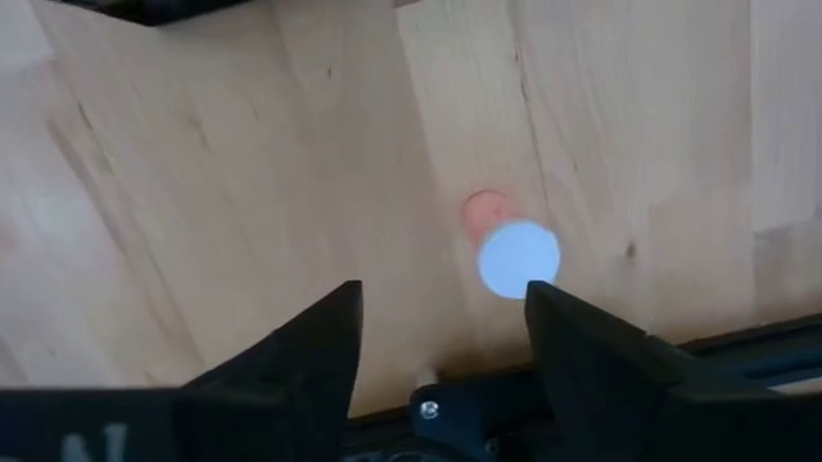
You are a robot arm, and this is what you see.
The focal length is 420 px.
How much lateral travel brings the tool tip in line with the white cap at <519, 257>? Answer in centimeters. 2.5cm right
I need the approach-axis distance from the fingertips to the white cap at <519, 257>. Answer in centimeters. Around 3.0cm
